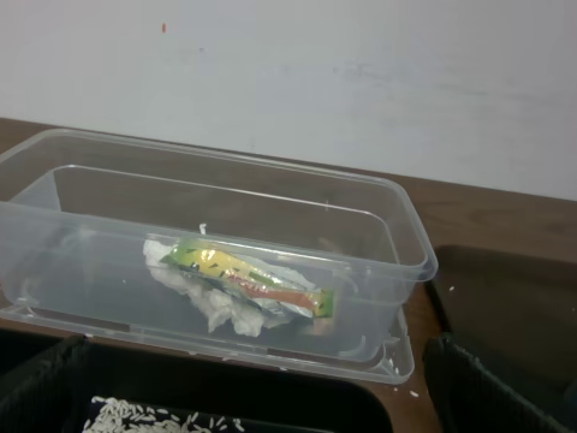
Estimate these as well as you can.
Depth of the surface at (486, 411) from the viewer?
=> 0.073 m
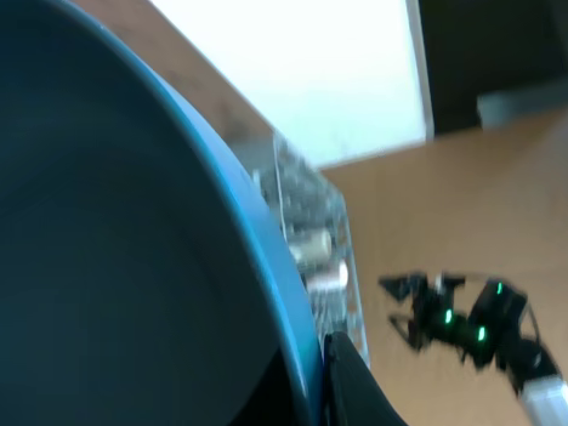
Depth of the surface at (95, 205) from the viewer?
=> 0.138 m
